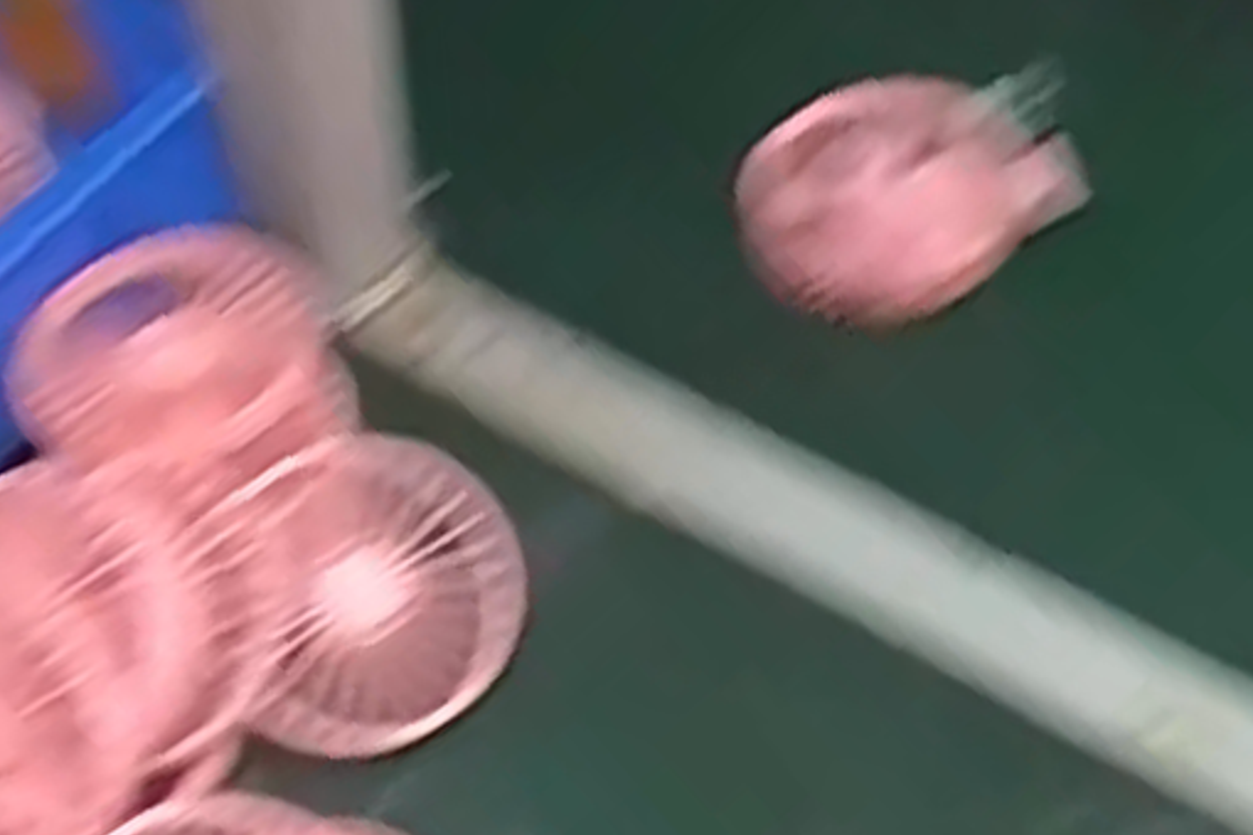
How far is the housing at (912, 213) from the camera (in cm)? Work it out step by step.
Opposite edges: (732, 193), (1091, 193)
True span: about 12.9 cm
Span in the image = 1091 - 732 = 359 px
Focal length: about 1720 px
Distance = focal length * true span / span in the image = 1720 * 12.9 / 359 = 61.8 cm
